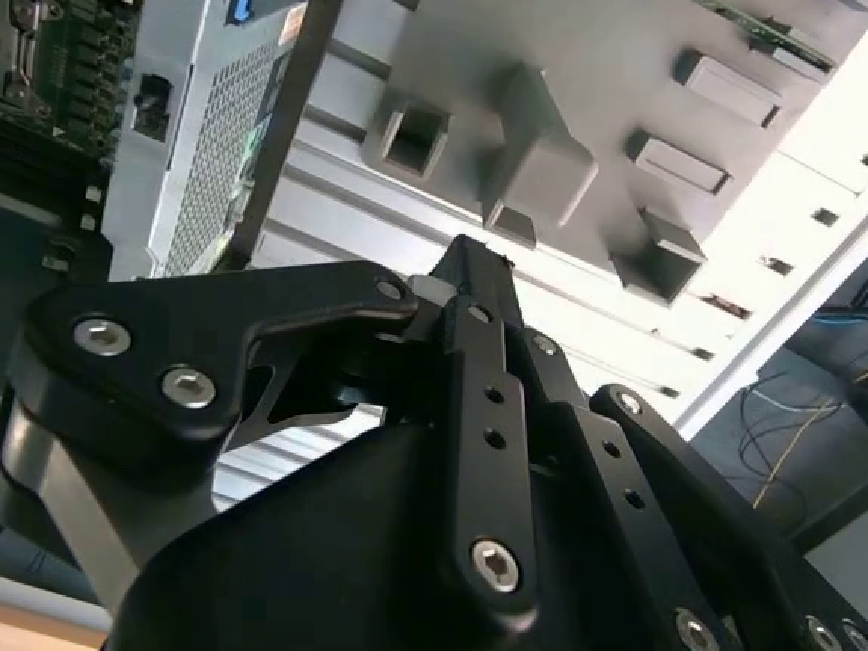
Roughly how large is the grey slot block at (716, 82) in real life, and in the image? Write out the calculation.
Physical span ~ 5.9 cm
Edges: (681, 64), (776, 114)
Apparent span = sqrt((776 - 681)**2 + (114 - 64)**2) = 107 px
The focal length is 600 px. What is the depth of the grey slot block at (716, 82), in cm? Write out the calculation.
Distance = focal length * physical span / apparent span = 600 * 5.9 / 107 = 33.1 cm
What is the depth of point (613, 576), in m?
0.074
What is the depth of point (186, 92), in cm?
17.9
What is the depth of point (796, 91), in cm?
32.2
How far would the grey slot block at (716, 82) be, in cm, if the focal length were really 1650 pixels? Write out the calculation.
Distance = focal length * physical span / apparent span = 1650 * 5.9 / 107 = 91.0 cm
